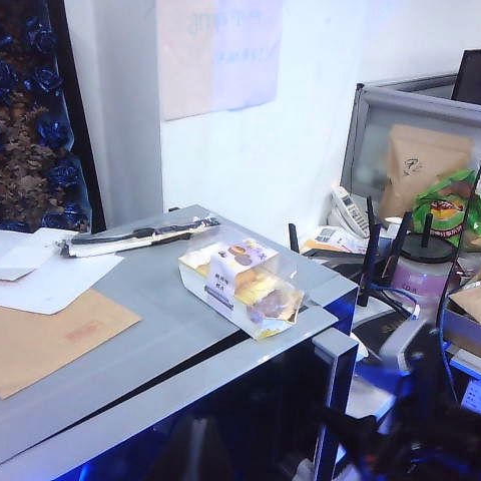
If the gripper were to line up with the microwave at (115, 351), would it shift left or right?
Left
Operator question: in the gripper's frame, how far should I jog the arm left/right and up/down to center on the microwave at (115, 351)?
4.4 in to the left / 8.5 in down
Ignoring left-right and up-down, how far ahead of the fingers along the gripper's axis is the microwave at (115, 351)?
Roughly 10.1 in
